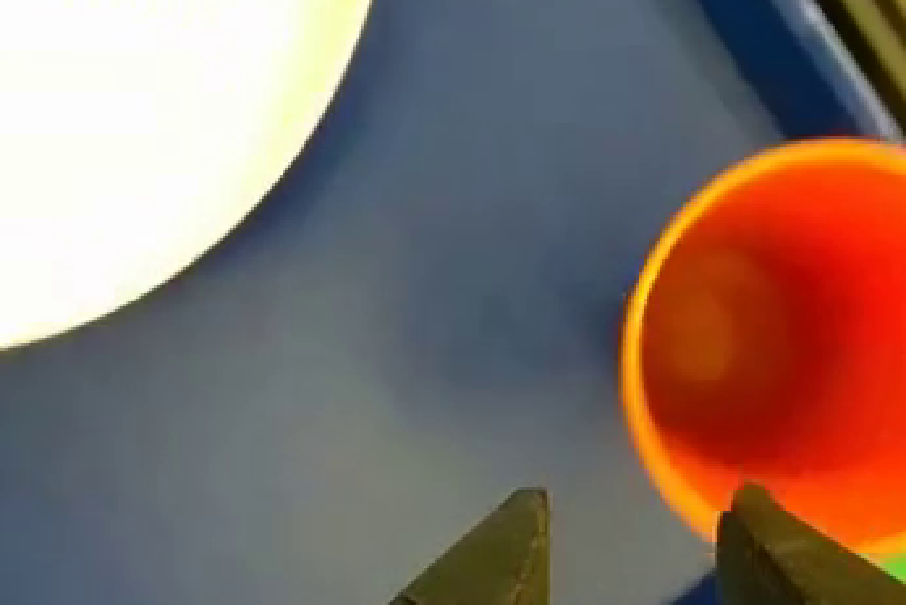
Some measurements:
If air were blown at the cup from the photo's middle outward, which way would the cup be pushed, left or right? right
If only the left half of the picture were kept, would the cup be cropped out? yes
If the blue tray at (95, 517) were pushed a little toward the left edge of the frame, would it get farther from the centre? yes
